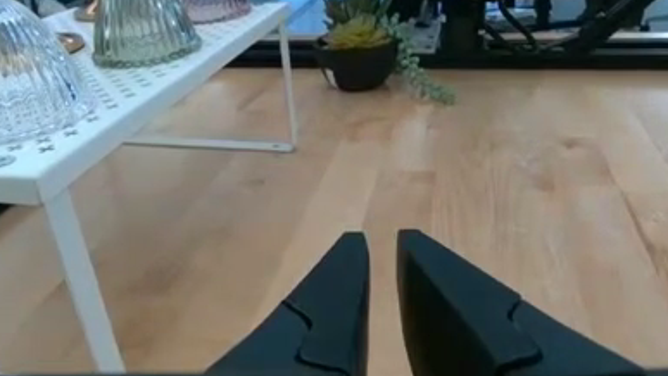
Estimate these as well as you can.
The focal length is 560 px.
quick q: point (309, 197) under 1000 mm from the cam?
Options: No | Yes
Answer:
Yes
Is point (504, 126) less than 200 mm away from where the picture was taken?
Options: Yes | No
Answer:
No
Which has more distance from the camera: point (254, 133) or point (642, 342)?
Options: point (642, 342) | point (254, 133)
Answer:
point (254, 133)
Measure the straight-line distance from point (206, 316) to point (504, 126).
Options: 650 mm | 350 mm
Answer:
350 mm
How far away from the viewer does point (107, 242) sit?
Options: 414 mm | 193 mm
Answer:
414 mm
